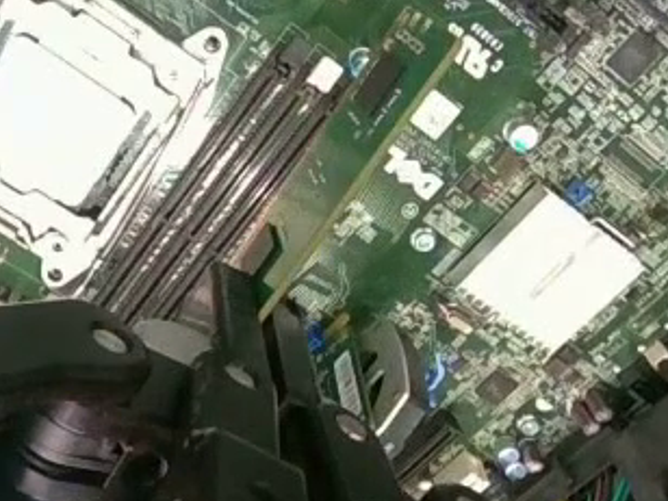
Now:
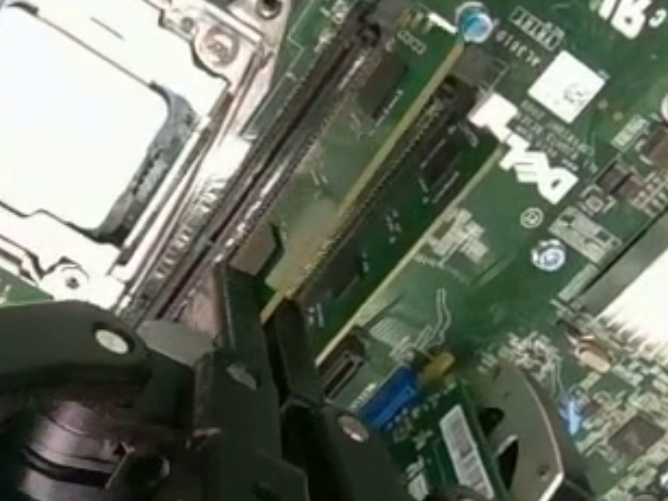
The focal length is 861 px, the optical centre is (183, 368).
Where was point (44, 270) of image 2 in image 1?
[35, 236]
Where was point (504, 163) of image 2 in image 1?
[387, 168]
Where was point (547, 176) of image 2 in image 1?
[420, 179]
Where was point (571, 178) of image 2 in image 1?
[438, 181]
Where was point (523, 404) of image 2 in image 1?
[390, 347]
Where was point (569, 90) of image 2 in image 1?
[434, 115]
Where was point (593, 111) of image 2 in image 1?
[452, 132]
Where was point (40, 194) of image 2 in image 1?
[35, 177]
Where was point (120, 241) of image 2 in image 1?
[95, 216]
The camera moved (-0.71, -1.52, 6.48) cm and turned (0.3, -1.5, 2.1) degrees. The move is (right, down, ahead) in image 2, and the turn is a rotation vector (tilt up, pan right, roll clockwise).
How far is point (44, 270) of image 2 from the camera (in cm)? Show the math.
In image 1: (35, 236)
Lens distortion: small
Without the rotation = (35, 236) rotated by (-0.3, 1.5, -2.1) degrees = (54, 246)
Parallax in y = 246 - 270 = -24 px
Pixels from centre = 246 - 368 = -122 px
Depth = (focal length * move down - pixels from centre * move ahead) / parallax = (861 * (-1.52) - (-122) * 6.48) / (-24) = (-1308.72 - (-790.56)) / (-24) = -518.16 / (-24) = 21.6 cm
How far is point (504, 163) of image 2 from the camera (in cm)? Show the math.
In image 1: (387, 168)
Lens distortion: small
Without the rotation = (387, 168) rotated by (-0.3, 1.5, -2.1) degrees = (403, 164)
Parallax in x = 403 - 504 = -101 px
Pixels from centre = 403 - 183 = 220 px
Depth = (focal length * move right - pixels from centre * move ahead) / parallax = (861 * (-0.71) - 220 * 6.48) / (-101) = (-611.31 - 1425.6) / (-101) = -2036.91 / (-101) = 20.2 cm
